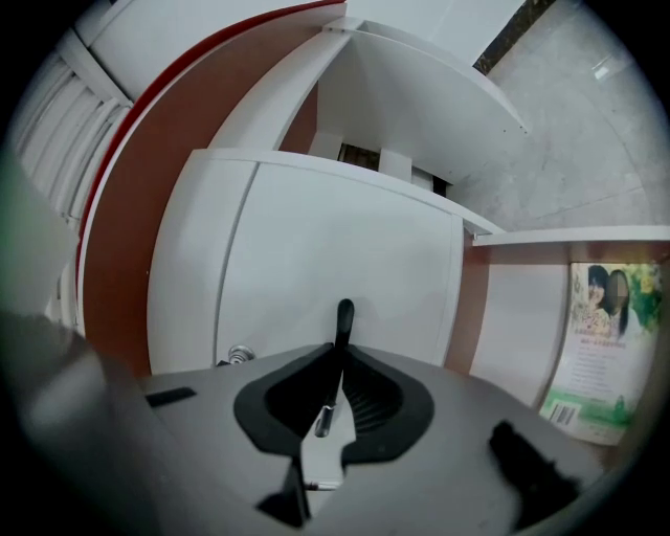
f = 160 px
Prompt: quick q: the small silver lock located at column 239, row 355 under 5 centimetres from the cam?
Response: no

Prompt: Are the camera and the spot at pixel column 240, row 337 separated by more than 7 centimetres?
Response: yes

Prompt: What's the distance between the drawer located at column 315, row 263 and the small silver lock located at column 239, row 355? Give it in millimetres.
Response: ~99 millimetres

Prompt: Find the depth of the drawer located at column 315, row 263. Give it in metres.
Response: ~0.107 metres

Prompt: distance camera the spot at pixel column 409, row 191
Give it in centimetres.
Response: ~11.9 centimetres

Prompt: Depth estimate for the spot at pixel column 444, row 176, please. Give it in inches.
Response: ~24.5 inches

